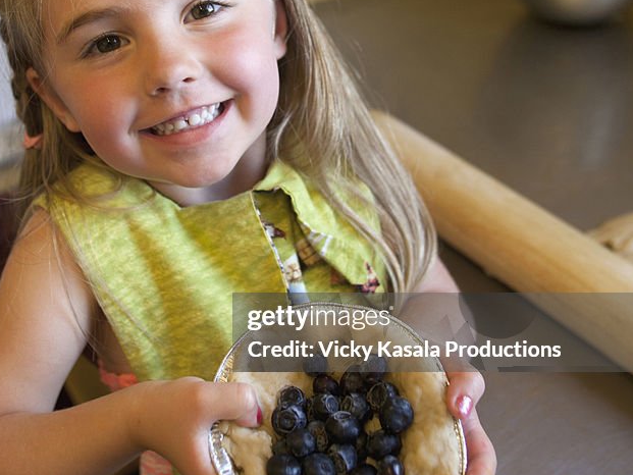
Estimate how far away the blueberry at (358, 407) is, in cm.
57.8
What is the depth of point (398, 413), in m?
0.566
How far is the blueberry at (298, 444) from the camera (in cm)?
54.6
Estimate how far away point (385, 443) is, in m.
0.559
